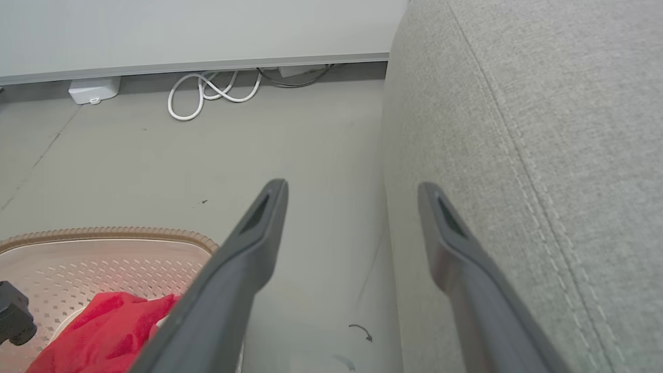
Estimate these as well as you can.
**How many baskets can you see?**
One basket

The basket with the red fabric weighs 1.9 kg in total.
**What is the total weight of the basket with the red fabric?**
1.9 kg

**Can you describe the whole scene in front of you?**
I'm looking down at a grey floor, with a large piece of grey fabric-upholstered furniture on the right and a pale perforated basket with red fabric in it at the lower left. At the back, a white cable and a small white box lie near the bottom of a white panel-like surface. My two gripper fingers are open in the foreground.

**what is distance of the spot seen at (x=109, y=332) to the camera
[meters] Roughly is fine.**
~0.34 m

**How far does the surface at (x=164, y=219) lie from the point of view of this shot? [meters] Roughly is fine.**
~0.55 m

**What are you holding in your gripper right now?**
Nothing, it's empty

